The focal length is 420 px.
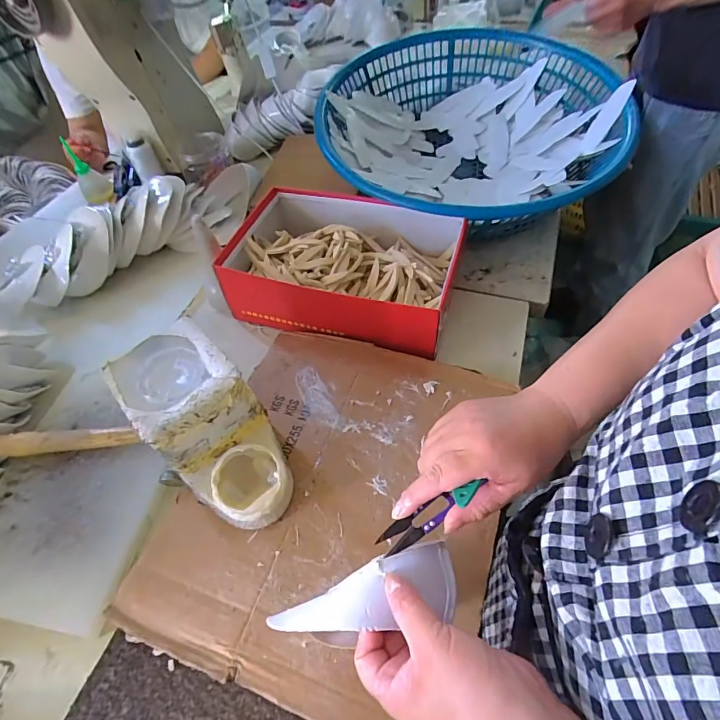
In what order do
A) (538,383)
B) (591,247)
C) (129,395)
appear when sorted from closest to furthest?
1. (538,383)
2. (129,395)
3. (591,247)

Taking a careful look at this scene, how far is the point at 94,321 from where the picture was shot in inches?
28.74

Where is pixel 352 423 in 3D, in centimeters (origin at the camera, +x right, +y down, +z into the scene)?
(-0.9, 7.6, 51.2)

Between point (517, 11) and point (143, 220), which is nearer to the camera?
point (143, 220)

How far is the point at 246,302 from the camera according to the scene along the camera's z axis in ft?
2.055

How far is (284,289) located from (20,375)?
36.5cm

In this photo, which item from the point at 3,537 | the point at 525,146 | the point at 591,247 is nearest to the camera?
the point at 3,537

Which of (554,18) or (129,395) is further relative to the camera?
(554,18)

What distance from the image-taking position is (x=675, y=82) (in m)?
0.906

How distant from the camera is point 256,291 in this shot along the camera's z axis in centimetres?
59.6

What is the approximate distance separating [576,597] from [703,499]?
10.2cm

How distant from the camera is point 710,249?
1.093 ft

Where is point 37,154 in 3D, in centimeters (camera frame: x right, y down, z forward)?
(-163.4, -104.1, 215.4)

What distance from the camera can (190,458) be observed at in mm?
428

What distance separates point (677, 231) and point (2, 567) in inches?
59.55

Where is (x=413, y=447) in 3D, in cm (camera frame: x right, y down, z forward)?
(6.1, 10.1, 48.9)

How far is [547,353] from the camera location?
3.920ft

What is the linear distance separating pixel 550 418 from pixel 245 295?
449 millimetres

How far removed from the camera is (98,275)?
28.45 inches

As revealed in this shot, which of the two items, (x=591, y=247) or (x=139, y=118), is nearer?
(x=139, y=118)

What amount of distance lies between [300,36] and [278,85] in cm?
67.4

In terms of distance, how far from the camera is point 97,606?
0.432 metres

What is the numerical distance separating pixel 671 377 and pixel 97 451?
0.577 meters
